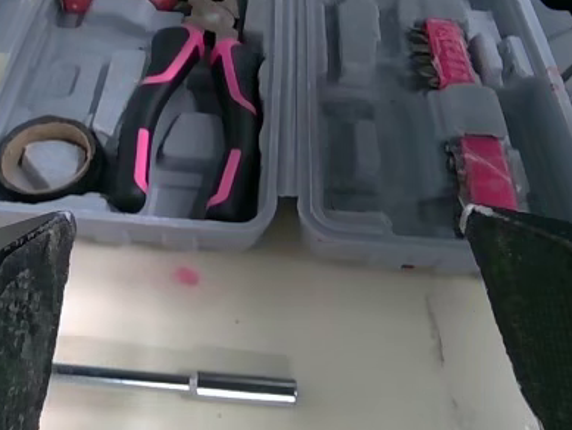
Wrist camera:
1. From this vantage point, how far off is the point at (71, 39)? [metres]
0.259
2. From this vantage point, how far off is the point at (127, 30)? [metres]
0.268
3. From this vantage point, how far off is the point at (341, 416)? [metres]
0.192
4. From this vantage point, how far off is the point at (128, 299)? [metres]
0.200
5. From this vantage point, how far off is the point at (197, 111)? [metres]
0.250
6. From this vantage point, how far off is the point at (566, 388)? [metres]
0.080
